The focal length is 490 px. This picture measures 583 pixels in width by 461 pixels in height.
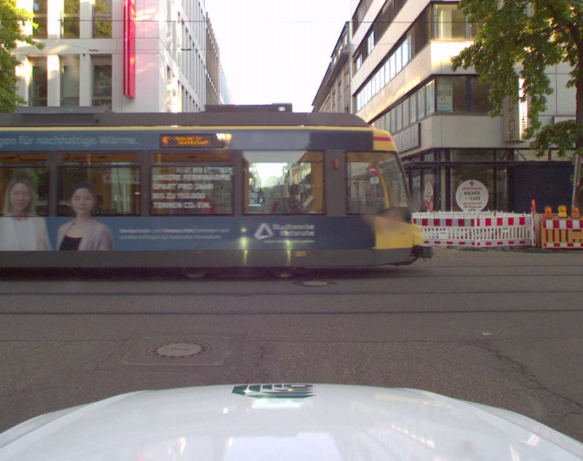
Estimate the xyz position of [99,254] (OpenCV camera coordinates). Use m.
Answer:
(-3.75, 0.44, 9.40)

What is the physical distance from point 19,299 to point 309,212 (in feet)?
17.7

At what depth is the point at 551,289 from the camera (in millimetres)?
8694

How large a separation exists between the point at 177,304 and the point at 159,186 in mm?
2938

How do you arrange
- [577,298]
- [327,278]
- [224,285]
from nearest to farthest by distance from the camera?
[577,298] → [224,285] → [327,278]

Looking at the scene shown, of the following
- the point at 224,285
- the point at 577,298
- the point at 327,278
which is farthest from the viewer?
the point at 327,278

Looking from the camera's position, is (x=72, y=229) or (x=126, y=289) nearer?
(x=126, y=289)

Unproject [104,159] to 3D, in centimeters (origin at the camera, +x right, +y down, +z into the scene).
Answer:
(-453, -169, 1151)

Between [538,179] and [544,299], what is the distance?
15.5 metres

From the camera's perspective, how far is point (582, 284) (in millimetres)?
9203

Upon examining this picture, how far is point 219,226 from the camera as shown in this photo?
31.3 ft

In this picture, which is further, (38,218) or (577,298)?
(38,218)

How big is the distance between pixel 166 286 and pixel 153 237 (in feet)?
3.82

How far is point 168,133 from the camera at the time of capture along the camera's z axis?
941 centimetres

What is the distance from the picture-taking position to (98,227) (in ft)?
30.9

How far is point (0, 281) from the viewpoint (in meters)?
9.21

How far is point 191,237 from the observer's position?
31.1ft

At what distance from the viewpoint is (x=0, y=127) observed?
930cm

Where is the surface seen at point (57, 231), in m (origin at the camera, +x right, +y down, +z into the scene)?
(-4.55, 0.02, 9.33)

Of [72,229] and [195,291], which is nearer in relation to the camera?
[195,291]

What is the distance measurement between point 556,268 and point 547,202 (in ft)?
38.8

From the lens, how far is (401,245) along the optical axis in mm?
10033

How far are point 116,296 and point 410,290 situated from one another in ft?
16.1
